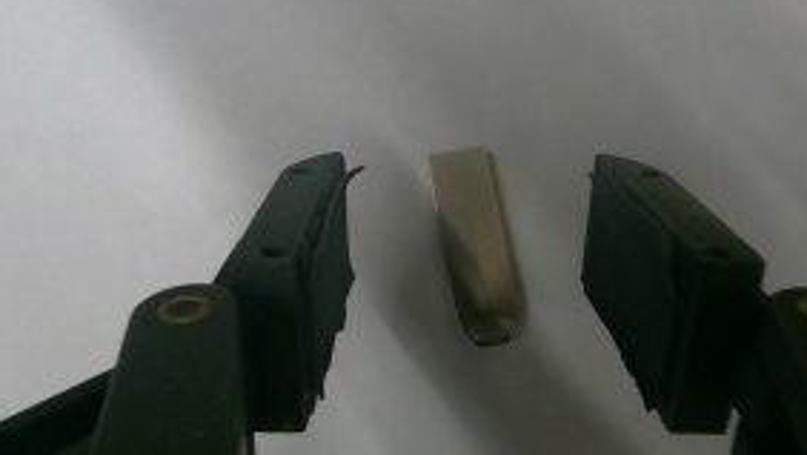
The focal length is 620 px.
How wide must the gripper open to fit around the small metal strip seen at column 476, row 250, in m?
0.013 metres
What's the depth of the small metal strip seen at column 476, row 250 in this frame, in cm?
12.2 centimetres
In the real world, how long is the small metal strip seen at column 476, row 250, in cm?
4.0 centimetres
